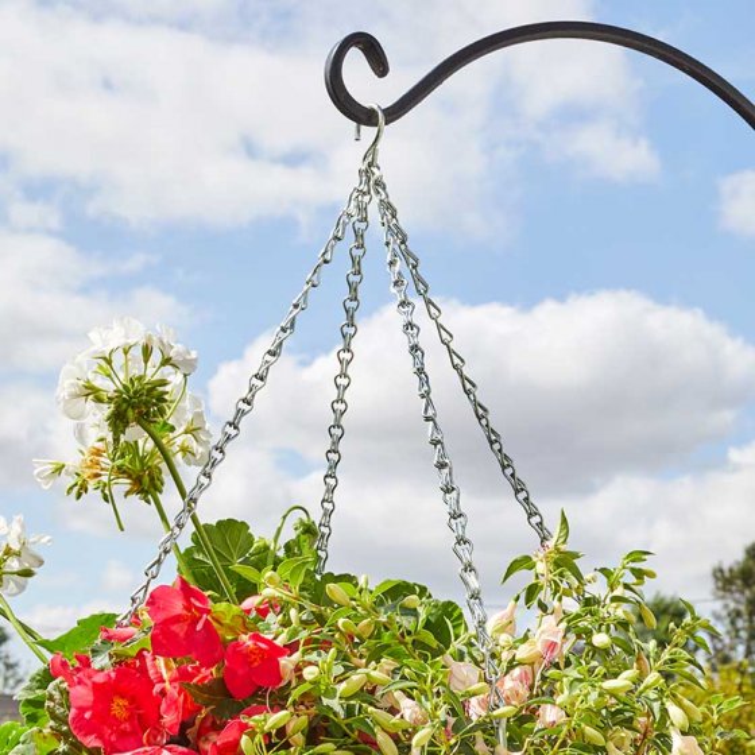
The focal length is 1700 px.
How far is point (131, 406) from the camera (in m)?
1.370
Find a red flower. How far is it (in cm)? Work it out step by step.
Pixel: (184, 623)
Edge pixels: (161, 585), (208, 665)
Apparent size = √((208 − 161)² + (665 − 585)²) = 93 px
Physical size ≈ 6.4 cm
Distance from the camera = focal length × physical size / apparent size = 1700 × 6.4 / 93 = 117.0 cm
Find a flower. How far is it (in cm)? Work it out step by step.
Pixel: (115, 711)
Edge pixels: (69, 689), (165, 732)
Apparent size = √((165 − 69)² + (732 − 689)²) = 105 px
Physical size ≈ 7.4 cm
Distance from the camera = focal length × physical size / apparent size = 1700 × 7.4 / 105 = 119.8 cm
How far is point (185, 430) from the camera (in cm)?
145.5
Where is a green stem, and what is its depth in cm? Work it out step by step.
Pixel: (193, 515)
Edge pixels: (143, 419), (235, 601)
Apparent size = √((235 − 143)² + (601 − 419)²) = 204 px
Physical size ≈ 16.1 cm
Distance from the camera = focal length × physical size / apparent size = 1700 × 16.1 / 204 = 134.2 cm
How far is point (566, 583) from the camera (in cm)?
132.4
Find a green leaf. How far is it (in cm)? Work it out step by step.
Pixel: (80, 635)
Edge pixels: (50, 651), (116, 615)
Apparent size = √((116 − 50)² + (651 − 615)²) = 75 px
Physical size ≈ 6.3 cm
Distance from the camera = focal length × physical size / apparent size = 1700 × 6.3 / 75 = 142.8 cm
